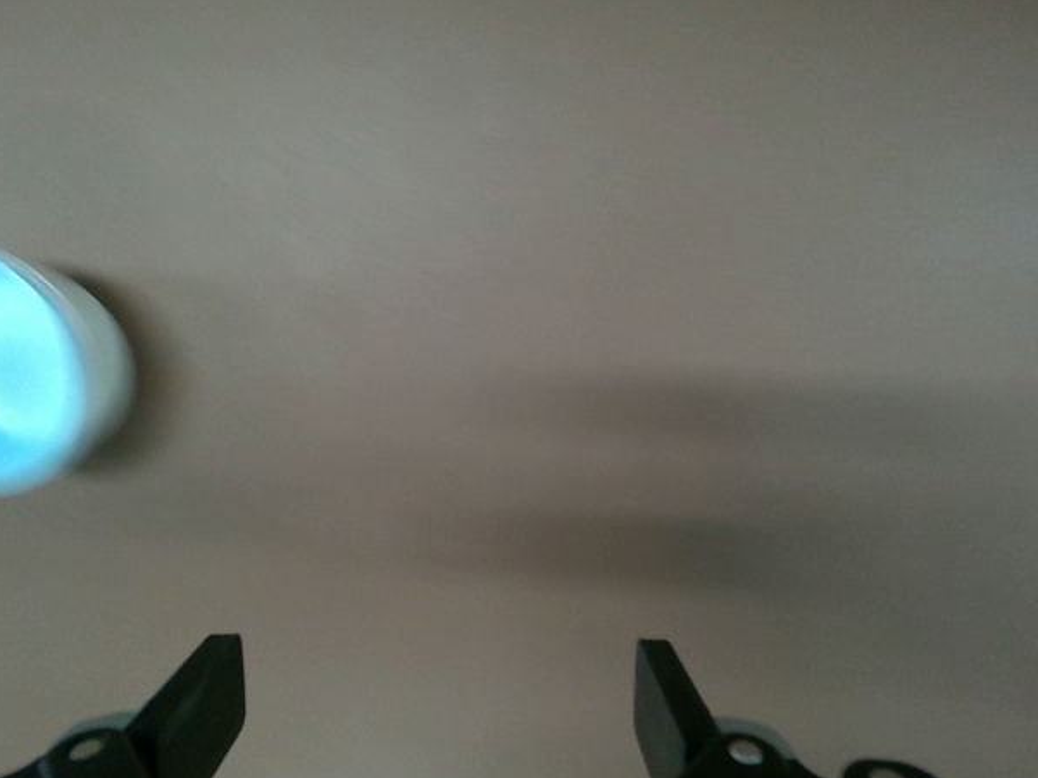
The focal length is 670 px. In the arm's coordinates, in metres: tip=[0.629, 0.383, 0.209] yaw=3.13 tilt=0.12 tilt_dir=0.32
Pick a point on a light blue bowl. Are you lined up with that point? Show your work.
Light blue bowl: pixel (31, 356)
Going straight down, the gripper lands at: (510, 459)
Error right in the image: about -0.267 m
Error up in the image: about 0.059 m
Image right, in the arm's axes = (cos(yaw), sin(yaw)) = (cos(3.13), sin(3.13)) = (-1.000, 0.012)
Image up, in the arm's axes = (-sin(yaw), cos(yaw)) = (-0.012, -1.000)
Move = error right * image right + error up * image up = -0.267 * (-1.000, 0.012) + 0.059 * (-0.012, -1.000) = (0.266, -0.062) m
New position = tip + move = (0.629, 0.383) + (0.266, -0.062) = (0.895, 0.321) m
Length of the move = sqrt(0.266^2 + (-0.062)^2) = 0.273 m
Lined up (within 0.02 m)? 0.273 >= 0.02, so no
